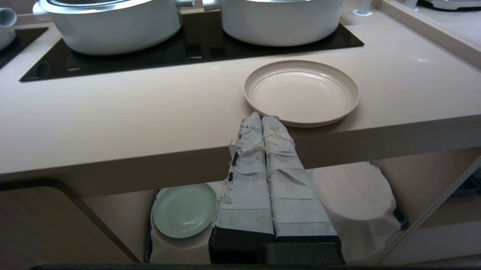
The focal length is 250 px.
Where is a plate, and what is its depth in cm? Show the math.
Location: (298, 90)
Edges: (244, 93), (359, 93)
Size in pixels = 359 - 244 = 115 px
Physical size: about 19.7 cm
Distance from the camera = focal length * physical size / size in pixels = 250 * 19.7 / 115 = 42.8 cm
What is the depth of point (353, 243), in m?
0.745
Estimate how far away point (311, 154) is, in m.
0.413
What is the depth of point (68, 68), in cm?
58.0
